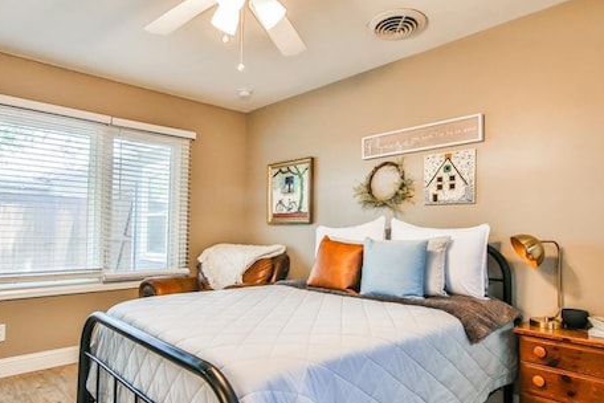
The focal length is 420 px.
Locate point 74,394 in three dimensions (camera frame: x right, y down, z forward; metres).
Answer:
(-1.52, 1.29, 2.72)

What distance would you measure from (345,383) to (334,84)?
9.45ft

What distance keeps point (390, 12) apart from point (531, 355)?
2032 millimetres

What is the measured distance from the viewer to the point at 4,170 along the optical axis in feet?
10.1

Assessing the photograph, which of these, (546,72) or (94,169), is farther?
(94,169)

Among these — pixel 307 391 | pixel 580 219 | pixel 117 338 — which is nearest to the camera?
pixel 307 391

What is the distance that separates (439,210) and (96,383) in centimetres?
232

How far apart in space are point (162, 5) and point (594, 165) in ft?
8.41

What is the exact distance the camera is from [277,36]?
2136mm

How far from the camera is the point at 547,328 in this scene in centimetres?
210

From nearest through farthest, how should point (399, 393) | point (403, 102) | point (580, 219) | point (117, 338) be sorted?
point (399, 393)
point (117, 338)
point (580, 219)
point (403, 102)

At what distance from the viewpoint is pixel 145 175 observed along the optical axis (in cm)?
382

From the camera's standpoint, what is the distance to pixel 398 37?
278 cm

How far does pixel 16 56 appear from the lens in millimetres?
3163

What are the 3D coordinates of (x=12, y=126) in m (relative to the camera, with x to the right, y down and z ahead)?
(-2.17, -0.56, 3.13)

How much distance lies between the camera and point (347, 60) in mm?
3224

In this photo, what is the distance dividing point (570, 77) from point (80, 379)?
306 centimetres

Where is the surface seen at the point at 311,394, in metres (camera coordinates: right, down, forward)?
(0.03, 0.58, 1.23)

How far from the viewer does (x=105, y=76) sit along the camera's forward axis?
11.8 ft

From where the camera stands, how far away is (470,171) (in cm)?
276

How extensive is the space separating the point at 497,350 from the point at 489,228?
29.5 inches

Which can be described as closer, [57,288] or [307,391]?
[307,391]

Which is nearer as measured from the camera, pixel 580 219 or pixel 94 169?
pixel 580 219
